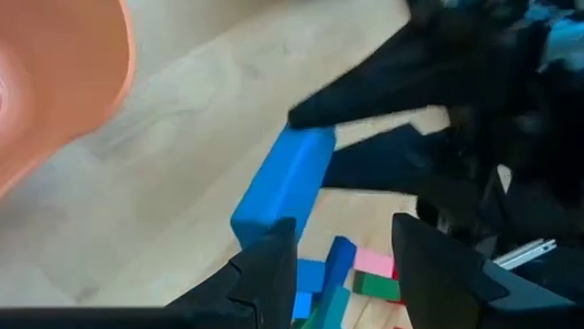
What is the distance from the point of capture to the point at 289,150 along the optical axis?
0.442 feet

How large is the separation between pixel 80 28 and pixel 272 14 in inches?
8.74

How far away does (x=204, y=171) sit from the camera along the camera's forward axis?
0.940 feet

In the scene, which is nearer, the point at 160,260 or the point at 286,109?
the point at 160,260

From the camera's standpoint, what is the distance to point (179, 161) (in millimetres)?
274

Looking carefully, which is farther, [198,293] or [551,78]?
[551,78]

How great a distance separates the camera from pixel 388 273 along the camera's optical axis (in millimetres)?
426

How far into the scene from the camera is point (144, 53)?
26.2 cm

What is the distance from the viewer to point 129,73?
0.453ft

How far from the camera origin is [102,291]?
0.233 m

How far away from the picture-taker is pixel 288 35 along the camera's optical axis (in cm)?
35.7

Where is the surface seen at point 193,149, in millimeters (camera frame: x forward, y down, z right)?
(282, -12, -77)

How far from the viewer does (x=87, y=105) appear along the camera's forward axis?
5.86 inches

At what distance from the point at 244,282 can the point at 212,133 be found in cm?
24.0

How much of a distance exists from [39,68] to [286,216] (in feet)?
0.547

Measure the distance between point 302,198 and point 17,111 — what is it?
183 mm

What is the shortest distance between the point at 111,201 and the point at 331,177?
163 millimetres

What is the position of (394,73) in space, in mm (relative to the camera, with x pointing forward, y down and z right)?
(139, -36, 40)

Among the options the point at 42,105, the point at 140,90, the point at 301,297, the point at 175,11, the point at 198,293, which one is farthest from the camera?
the point at 301,297

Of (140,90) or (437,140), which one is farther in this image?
(140,90)

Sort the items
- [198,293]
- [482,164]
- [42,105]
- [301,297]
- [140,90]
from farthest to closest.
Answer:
1. [301,297]
2. [140,90]
3. [42,105]
4. [482,164]
5. [198,293]

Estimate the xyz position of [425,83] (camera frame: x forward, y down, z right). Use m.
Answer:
(0.130, -0.030, 0.049)
